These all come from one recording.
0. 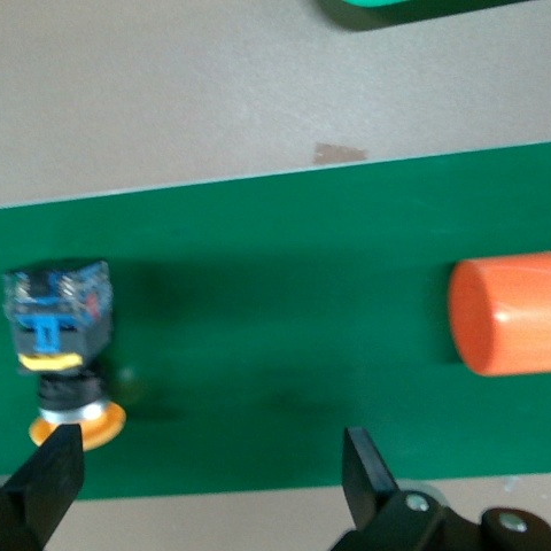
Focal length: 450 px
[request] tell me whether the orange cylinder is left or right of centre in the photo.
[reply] right
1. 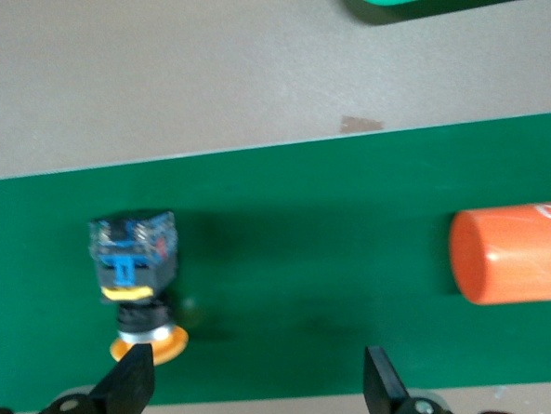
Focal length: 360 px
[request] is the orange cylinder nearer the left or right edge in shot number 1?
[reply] right
